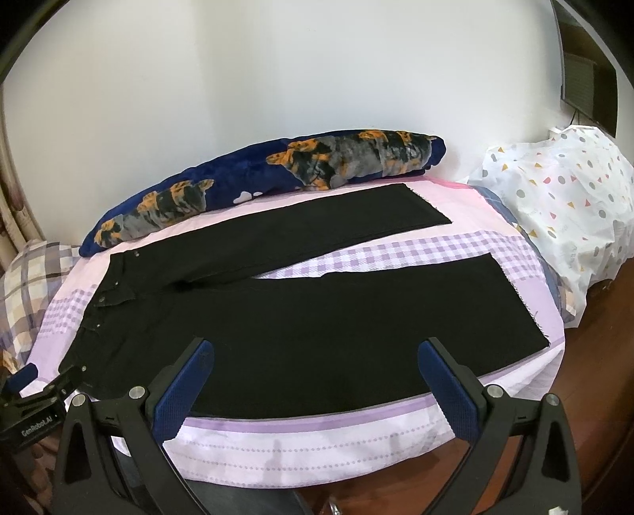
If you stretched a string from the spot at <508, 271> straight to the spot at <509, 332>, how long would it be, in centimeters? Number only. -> 12.7
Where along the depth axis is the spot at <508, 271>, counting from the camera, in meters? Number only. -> 0.313
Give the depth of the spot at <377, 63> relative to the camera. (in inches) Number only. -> 18.4
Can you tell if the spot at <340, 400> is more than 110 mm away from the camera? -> Yes
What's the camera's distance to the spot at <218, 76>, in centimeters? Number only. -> 45.1
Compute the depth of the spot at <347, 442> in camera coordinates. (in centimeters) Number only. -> 19.4
